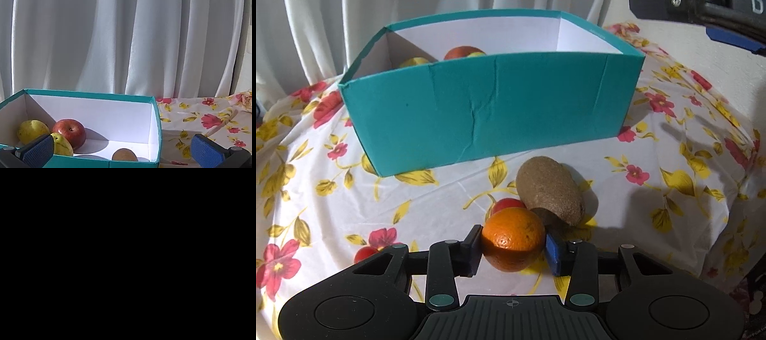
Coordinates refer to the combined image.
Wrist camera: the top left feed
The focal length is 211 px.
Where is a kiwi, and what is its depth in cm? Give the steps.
Position in the image: (124, 155)
Edge pixels: (112, 154), (135, 155)
Span in pixels = √((135 − 112)² + (155 − 154)²) = 23 px
True span ≈ 3.9 cm
Distance = focal length × true span / span in pixels = 211 × 3.9 / 23 = 35.8 cm
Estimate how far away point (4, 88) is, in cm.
56.6
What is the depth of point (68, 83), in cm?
60.7
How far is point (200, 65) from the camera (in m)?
0.64
